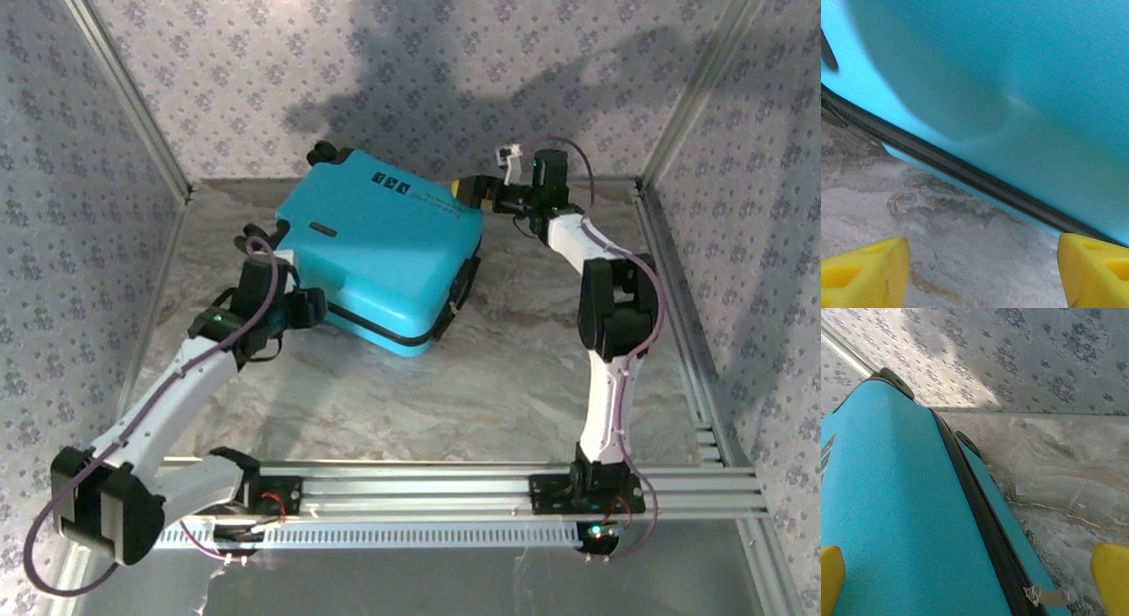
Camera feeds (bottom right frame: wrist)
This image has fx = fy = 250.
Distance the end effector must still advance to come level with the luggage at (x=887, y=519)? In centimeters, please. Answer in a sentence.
The approach-axis offset between the TCP and the luggage at (x=887, y=519) is 3.2 cm.
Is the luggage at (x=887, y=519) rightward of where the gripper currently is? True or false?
false
